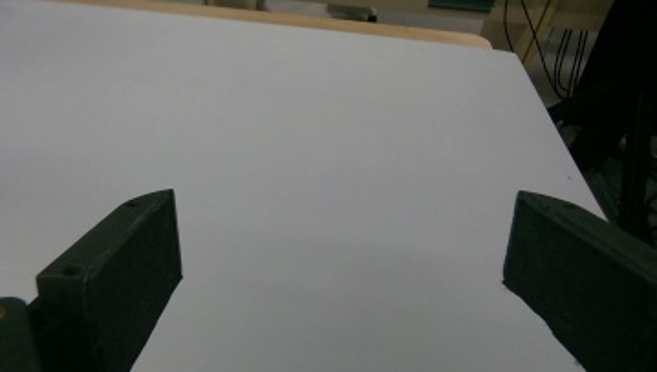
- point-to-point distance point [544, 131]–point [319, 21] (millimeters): 325
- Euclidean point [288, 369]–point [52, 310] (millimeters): 116
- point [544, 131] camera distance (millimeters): 315
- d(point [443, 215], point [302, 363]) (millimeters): 119
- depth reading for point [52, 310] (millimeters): 59
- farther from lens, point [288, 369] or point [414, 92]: point [414, 92]
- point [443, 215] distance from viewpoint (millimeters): 234
